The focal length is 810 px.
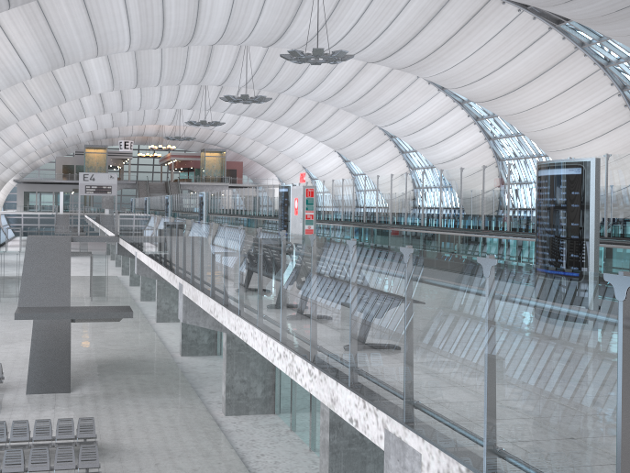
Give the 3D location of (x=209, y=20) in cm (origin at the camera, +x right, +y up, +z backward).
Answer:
(-617, 1266, -4690)

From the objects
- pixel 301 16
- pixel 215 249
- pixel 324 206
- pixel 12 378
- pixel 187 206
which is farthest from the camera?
pixel 187 206

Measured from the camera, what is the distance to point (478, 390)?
4086mm

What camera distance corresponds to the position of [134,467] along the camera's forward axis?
63.6 ft

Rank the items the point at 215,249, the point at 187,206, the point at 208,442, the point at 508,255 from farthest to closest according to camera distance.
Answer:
1. the point at 187,206
2. the point at 208,442
3. the point at 508,255
4. the point at 215,249

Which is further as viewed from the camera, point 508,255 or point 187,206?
point 187,206

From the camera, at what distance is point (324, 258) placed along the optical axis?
21.2 ft

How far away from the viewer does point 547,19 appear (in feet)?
158

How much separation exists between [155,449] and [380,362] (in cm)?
1687

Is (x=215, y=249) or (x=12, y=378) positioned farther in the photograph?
(x=12, y=378)

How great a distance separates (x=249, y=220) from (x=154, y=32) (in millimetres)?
21110

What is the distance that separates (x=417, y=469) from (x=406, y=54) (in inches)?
1959

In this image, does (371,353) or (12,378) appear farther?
(12,378)

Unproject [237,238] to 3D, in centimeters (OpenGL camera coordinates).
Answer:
(-94, -3, -971)

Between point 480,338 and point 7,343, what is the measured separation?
35128 millimetres

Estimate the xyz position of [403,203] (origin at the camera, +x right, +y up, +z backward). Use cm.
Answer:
(222, 85, -2063)

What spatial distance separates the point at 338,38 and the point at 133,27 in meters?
13.0

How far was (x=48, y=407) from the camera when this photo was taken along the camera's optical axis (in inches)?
975

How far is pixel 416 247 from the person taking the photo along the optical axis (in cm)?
1620

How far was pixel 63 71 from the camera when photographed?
60.3m

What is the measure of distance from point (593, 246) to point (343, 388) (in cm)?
427

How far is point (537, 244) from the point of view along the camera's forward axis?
993 centimetres

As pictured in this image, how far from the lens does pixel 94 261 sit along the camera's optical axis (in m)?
52.0
